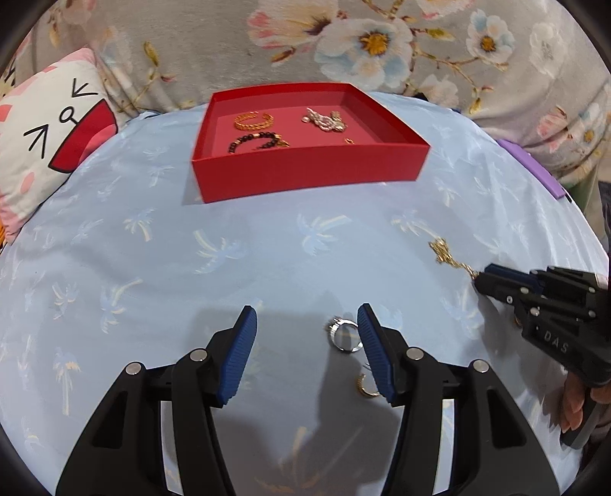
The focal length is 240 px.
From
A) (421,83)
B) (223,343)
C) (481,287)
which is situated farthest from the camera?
(421,83)

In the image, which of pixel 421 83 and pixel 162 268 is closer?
pixel 162 268

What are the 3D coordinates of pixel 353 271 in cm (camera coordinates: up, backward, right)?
(-1.6, -16.3, 3.4)

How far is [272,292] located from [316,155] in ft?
0.402

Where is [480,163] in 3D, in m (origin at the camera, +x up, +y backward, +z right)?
(0.151, -0.314, 0.312)

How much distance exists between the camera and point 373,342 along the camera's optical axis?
90mm

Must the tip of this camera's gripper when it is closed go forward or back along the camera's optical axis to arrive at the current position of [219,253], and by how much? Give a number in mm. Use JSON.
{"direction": "forward", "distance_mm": 38}

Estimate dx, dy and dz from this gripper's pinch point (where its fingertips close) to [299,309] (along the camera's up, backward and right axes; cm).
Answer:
(-0.3, -1.1, -0.4)

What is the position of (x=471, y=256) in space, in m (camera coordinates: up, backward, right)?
(-0.008, -0.175, 0.151)

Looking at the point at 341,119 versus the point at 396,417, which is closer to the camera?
the point at 396,417

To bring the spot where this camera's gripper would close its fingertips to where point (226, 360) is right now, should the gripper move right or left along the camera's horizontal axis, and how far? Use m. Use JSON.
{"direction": "left", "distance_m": 0.028}

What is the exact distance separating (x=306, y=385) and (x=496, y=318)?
0.154 metres

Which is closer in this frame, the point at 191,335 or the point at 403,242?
the point at 191,335

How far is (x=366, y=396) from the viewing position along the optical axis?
107 mm

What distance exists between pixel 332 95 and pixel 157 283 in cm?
40.0

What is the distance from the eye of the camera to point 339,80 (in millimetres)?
429

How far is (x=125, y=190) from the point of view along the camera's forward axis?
0.224 metres

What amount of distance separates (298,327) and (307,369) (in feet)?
0.087

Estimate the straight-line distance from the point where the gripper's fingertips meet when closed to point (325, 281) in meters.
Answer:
0.032

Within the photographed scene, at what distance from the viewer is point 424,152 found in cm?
21.5

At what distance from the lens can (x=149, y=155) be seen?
27.8 centimetres

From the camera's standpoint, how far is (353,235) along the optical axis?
0.186m

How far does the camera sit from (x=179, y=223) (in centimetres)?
18.8

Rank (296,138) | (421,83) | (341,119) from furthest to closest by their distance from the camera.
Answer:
(421,83)
(341,119)
(296,138)

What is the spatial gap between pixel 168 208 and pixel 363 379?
220 mm

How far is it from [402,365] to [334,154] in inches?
7.06

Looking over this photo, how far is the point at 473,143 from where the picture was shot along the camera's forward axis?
1.174 ft
